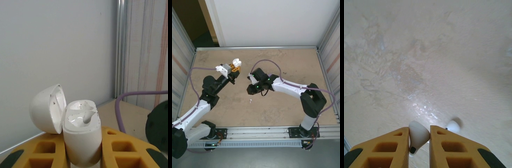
[request] Which is further into the scene, the white earbud at <418, 134> or the point at <430, 81>?
[reply] point at <430, 81>
[request] Along the viewing direction, how far away is the point at <418, 53> in m? Digits only.
[reply] 0.209
[request] Range to the point at <374, 119> in m? Digits only.
[reply] 0.250
[request] Now find how far the point at <430, 81> is from the white earbud at <418, 134>. Give it in m. Digits only.
[reply] 0.121
[request] What's the depth of the point at <368, 8> in this frame in m? Digits only.
[reply] 0.256
[request] Quick one: depth of the point at <503, 16> in m? Digits only.
[reply] 0.161
[request] Check which of the point at <439, 66> and the point at <355, 27> is farther from the camera.
[reply] point at <355, 27>
